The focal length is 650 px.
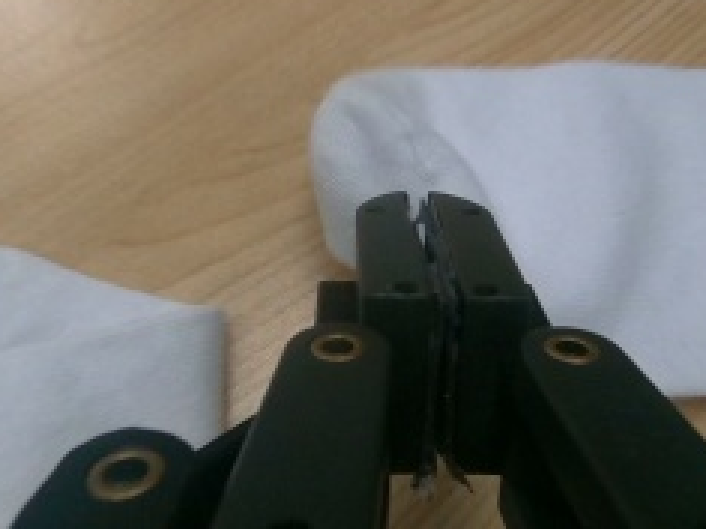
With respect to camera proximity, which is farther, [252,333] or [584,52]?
[584,52]

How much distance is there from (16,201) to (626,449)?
0.407 feet

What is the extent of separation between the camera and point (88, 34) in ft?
0.513

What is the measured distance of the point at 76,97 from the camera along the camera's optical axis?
14.8 centimetres

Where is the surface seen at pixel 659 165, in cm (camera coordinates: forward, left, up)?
(14.4, -6.9, 2.2)

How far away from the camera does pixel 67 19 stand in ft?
0.520

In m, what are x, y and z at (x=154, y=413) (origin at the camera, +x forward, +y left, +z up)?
(0.107, 0.032, -0.024)

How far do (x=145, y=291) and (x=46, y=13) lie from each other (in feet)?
0.267

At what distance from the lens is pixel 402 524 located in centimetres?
10.8

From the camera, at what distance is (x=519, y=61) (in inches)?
6.19

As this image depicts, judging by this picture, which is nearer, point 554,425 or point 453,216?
point 554,425

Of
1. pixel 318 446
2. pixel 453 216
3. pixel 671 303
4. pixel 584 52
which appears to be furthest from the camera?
pixel 584 52

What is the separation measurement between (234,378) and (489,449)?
0.052 meters

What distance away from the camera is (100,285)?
12.7 cm

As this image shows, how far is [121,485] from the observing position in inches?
2.40

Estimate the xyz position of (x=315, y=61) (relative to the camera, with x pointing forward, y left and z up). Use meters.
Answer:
(0.155, 0.009, 0.048)

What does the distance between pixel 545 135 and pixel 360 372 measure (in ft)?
0.285

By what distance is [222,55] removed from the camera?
0.155m

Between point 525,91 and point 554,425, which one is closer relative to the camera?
point 554,425

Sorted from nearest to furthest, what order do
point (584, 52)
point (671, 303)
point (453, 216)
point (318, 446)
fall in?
point (318, 446)
point (453, 216)
point (671, 303)
point (584, 52)

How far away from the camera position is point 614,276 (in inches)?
5.06

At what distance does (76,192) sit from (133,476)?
8.9cm

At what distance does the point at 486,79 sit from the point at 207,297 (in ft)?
0.263
